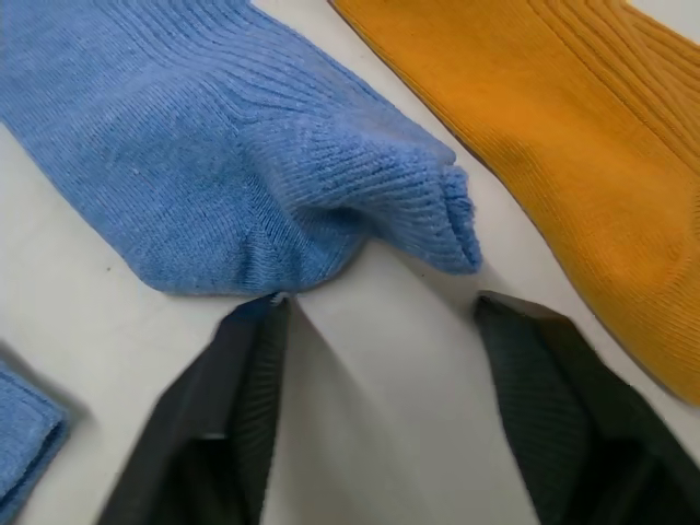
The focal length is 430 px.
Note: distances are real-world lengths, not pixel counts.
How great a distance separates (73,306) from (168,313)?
24mm

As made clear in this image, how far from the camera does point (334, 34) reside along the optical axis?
123mm

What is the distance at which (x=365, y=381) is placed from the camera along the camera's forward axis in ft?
0.323

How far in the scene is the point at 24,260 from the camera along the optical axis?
105mm

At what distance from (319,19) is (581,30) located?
0.236ft

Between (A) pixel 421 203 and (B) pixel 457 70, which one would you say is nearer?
(A) pixel 421 203

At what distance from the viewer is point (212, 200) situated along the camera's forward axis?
4.04 inches

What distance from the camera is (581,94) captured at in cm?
11.1

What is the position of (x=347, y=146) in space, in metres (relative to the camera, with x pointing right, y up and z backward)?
(-0.001, 0.022, -0.082)

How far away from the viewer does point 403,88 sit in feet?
0.393

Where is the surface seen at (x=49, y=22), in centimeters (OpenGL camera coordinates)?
(-8.3, 6.5, -11.7)

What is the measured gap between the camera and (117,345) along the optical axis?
0.100 metres

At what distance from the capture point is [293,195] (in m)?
0.093

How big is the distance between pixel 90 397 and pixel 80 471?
0.015m

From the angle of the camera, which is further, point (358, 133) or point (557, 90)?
point (557, 90)

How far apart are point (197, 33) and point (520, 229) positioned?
3.81 inches

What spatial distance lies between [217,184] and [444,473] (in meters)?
0.084

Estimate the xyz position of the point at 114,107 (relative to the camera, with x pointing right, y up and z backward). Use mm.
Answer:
(-55, 36, -100)

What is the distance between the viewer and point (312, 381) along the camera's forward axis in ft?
0.325

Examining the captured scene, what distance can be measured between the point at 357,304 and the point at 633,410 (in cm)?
5.7
